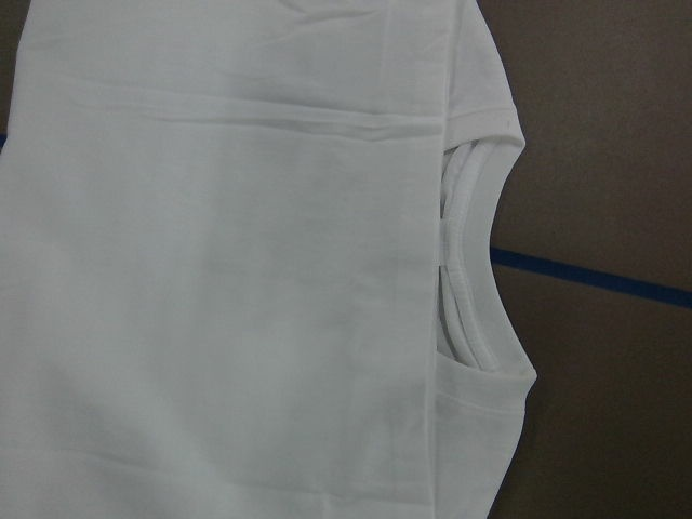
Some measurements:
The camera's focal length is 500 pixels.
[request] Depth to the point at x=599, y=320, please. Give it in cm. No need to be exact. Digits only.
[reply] 30
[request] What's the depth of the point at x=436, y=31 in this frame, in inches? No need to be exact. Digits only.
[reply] 13
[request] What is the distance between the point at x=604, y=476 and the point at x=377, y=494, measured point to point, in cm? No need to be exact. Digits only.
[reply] 13
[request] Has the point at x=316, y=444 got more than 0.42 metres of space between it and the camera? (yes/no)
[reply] No.
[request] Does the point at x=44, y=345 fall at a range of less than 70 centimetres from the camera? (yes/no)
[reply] Yes.
